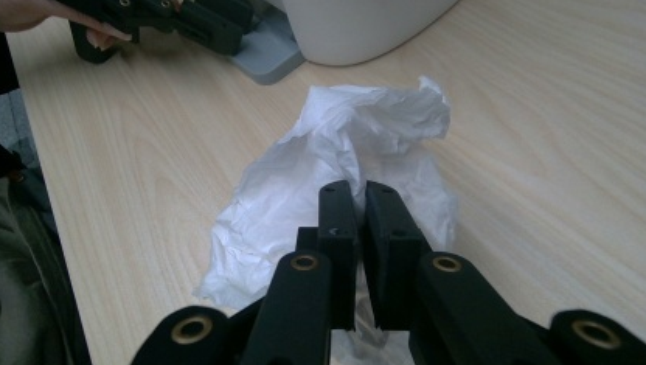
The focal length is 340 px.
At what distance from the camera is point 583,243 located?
151 mm

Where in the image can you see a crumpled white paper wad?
(365,137)

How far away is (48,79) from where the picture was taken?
285 millimetres

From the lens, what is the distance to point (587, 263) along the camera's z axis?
146mm

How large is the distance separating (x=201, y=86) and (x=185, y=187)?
0.09 meters

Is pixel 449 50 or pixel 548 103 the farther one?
pixel 449 50

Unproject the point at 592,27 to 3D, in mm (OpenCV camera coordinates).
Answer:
(166, -95, 207)

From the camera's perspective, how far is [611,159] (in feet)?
0.55

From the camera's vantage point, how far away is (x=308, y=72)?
0.23 meters

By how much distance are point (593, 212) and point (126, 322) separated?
0.24m

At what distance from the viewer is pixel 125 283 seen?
0.600 feet

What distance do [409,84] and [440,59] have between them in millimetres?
28

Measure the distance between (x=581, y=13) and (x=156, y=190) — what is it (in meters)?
0.29

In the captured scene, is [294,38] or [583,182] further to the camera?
[294,38]

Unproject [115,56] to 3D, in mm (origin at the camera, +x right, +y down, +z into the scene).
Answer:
(-176, -107, 284)

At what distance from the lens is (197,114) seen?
9.22 inches

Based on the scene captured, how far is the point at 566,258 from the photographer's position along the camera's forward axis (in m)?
0.15

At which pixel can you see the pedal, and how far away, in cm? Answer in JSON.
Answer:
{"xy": [267, 55], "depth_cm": 23.4}

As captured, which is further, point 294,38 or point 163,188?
point 294,38
